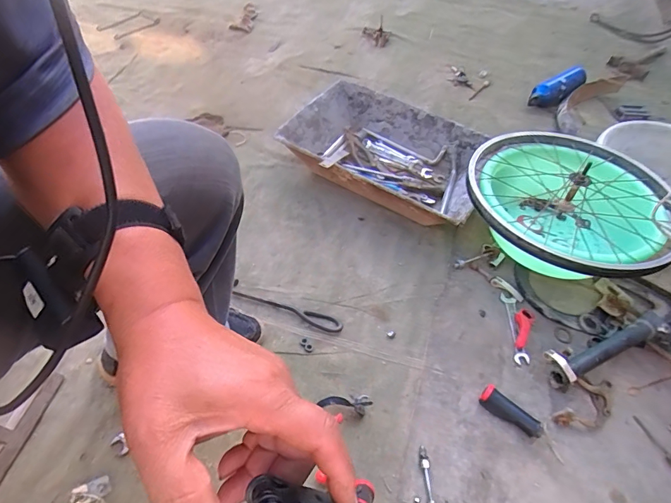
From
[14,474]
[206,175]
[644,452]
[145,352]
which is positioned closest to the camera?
[145,352]

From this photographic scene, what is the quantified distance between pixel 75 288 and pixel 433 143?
3.124 ft

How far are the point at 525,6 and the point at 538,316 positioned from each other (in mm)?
1261

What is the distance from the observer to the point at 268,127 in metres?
1.160

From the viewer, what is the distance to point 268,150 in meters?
1.113

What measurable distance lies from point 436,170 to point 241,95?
2.092 feet

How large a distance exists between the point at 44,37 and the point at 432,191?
85.7cm

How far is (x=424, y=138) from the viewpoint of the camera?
1.073 meters

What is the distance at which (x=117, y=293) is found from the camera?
0.780 feet

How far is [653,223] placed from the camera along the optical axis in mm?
740

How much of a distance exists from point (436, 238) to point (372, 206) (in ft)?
0.553

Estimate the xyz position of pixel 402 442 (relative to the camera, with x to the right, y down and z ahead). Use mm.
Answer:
(109, 310, 680)

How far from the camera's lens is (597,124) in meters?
1.148

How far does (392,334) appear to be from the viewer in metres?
0.791

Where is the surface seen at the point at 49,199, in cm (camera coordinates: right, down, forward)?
(-18.3, -3.3, 26.8)

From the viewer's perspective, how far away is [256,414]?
0.212 m

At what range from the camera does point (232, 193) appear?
0.421 metres

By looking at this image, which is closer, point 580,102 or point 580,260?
point 580,260

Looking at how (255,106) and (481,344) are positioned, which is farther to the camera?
(255,106)

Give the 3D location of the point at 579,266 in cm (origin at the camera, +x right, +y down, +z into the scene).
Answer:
(40.4, 2.6, 69.1)

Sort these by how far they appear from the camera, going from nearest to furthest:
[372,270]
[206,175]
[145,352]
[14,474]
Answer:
[145,352], [206,175], [14,474], [372,270]

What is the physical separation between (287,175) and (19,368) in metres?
0.664

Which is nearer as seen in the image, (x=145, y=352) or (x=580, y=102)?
(x=145, y=352)
